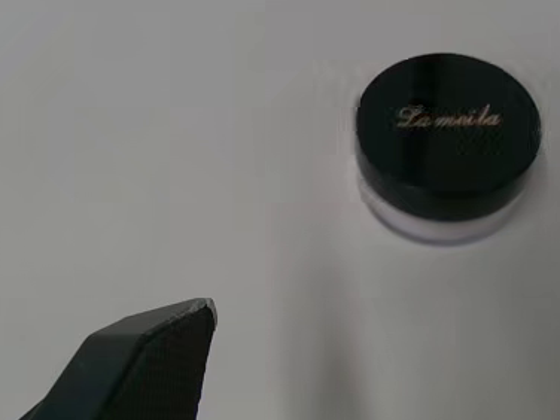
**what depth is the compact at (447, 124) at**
0.164 m

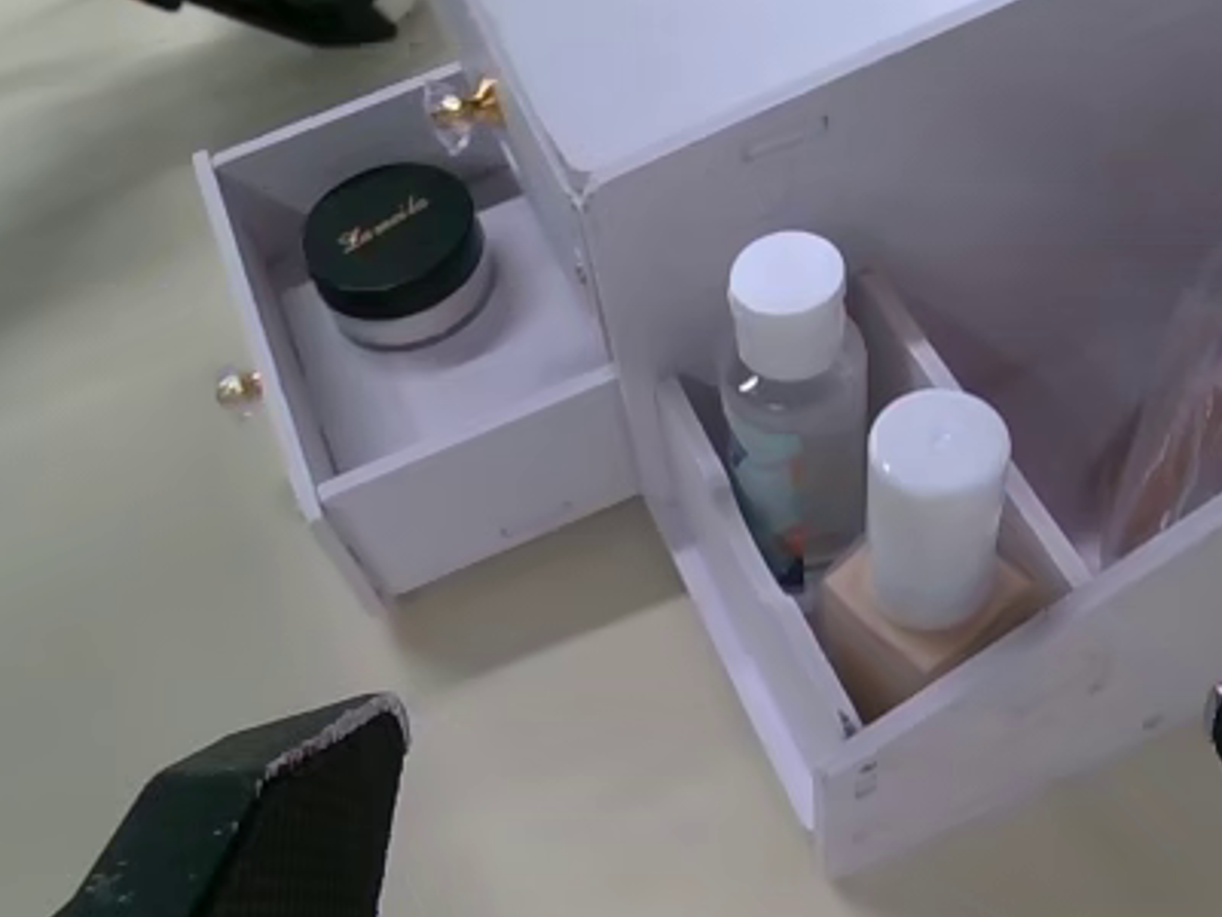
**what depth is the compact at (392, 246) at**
0.369 m

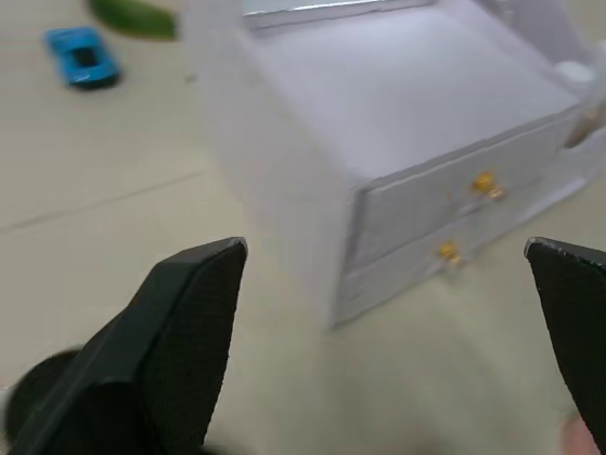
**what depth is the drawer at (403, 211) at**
0.208 m

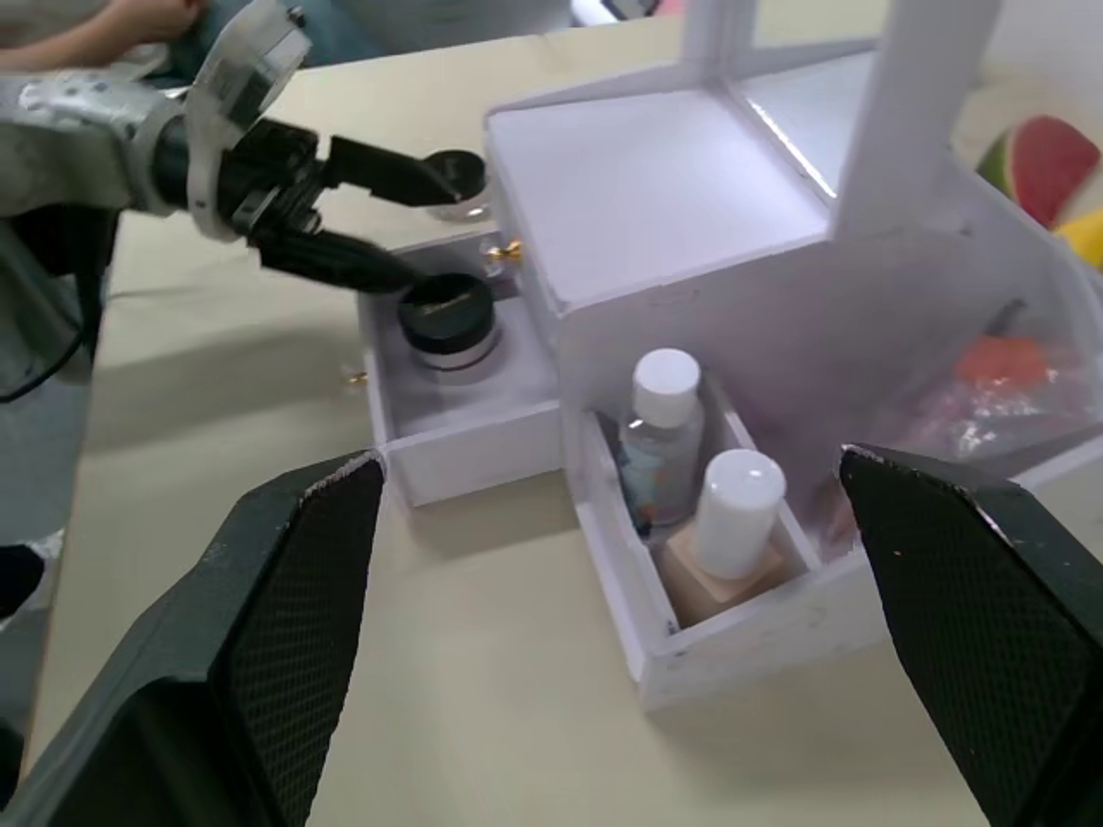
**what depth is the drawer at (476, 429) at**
0.325 m

